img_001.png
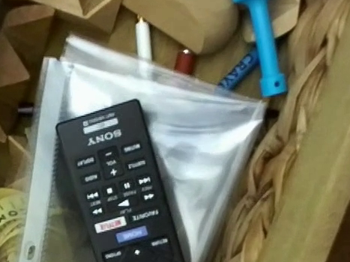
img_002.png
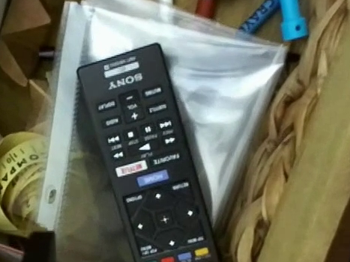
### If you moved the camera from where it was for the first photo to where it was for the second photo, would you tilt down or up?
down

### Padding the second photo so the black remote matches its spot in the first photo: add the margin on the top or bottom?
top

